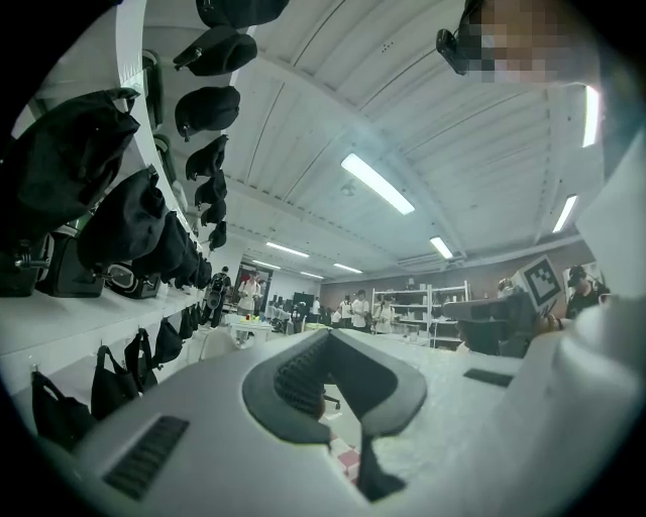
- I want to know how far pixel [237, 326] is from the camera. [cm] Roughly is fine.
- Around 174 centimeters.
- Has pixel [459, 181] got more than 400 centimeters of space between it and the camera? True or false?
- False.
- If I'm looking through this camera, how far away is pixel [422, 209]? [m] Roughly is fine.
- Close to 2.30 meters.
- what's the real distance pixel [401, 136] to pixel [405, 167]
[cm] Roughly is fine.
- Looks like 33 centimeters.
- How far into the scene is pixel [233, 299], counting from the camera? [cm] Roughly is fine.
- That's 436 centimeters.
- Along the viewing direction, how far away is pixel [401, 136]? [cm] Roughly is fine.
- That's 127 centimeters.
